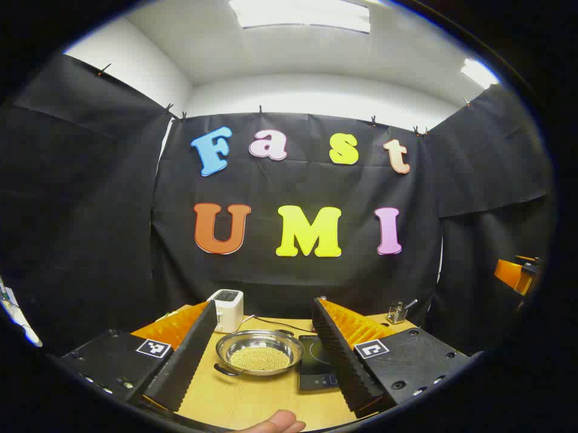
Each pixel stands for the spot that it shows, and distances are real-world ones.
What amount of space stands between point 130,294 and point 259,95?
71.40 inches

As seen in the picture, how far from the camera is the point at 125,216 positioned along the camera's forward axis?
668 mm

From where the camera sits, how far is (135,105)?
0.621 meters

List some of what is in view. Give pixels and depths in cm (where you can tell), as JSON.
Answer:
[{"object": "white toaster", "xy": [227, 309], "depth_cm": 57.6}, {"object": "pot", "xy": [259, 352], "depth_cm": 47.8}, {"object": "wooden table", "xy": [247, 403]}, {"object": "black induction cooktop", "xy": [317, 362], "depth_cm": 39.0}]

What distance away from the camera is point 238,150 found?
3.264ft

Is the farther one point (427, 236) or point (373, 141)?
point (373, 141)

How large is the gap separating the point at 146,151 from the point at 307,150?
0.909 m

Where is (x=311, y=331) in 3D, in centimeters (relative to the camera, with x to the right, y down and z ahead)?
(10.7, 53.6, 65.9)

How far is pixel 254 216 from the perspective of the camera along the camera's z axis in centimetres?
95.5

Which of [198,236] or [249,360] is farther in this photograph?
[198,236]

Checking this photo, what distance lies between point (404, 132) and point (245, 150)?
110.7 centimetres

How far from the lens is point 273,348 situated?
0.504 m

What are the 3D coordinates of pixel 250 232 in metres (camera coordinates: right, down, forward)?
(-0.189, 0.090, 0.940)

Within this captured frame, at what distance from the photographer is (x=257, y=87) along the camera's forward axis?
1326 millimetres

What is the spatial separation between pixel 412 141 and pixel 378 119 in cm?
31.1

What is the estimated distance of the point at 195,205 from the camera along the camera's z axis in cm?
92.5

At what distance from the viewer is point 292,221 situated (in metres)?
0.967

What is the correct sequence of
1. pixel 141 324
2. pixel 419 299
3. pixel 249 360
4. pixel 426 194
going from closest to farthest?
pixel 249 360 < pixel 141 324 < pixel 419 299 < pixel 426 194
